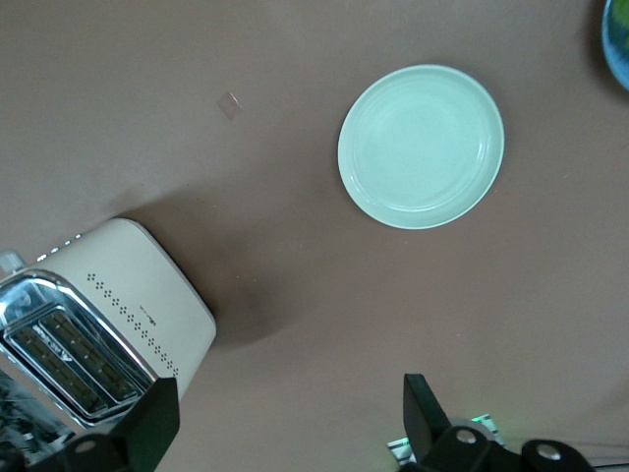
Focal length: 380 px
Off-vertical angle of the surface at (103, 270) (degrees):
1
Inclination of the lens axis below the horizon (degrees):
65
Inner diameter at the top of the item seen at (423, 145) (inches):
7
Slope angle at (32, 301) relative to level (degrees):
2
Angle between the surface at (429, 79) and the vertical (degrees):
67
